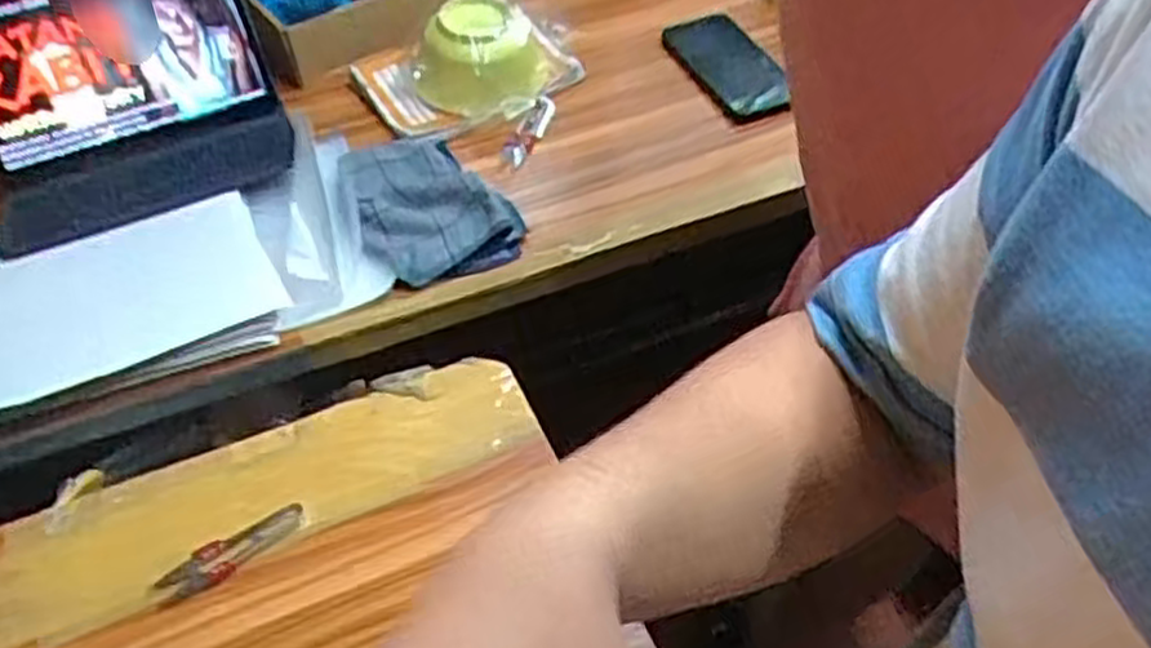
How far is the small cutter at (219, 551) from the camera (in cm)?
63.3
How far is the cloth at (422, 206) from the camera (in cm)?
84.7
